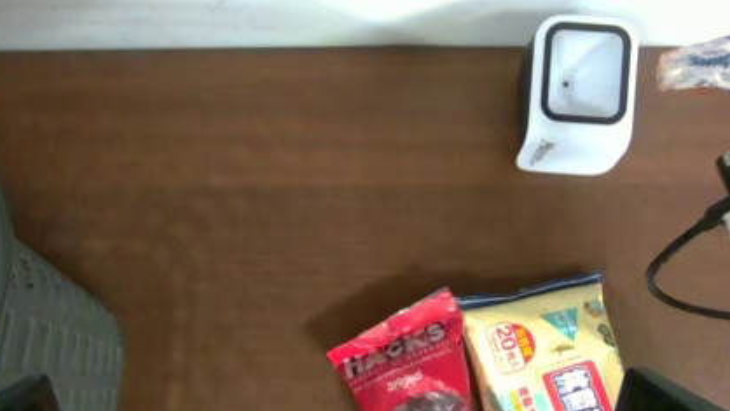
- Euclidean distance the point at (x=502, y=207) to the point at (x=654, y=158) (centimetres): 16
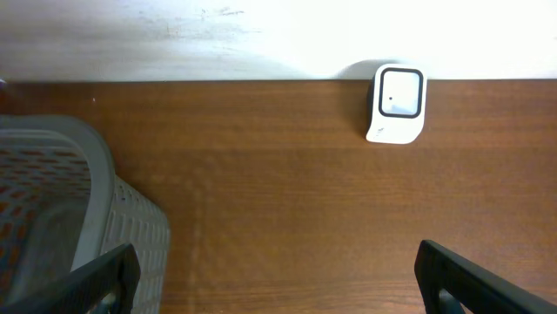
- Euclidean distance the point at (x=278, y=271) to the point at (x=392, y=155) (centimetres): 30
